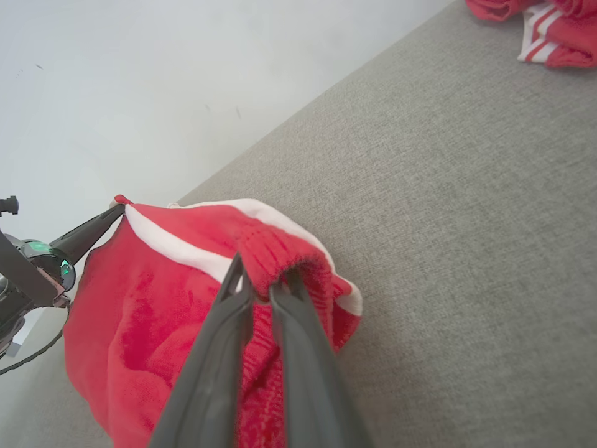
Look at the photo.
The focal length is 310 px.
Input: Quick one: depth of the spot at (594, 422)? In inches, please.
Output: 3.1 in
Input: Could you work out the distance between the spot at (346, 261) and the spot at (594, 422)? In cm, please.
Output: 10.2 cm
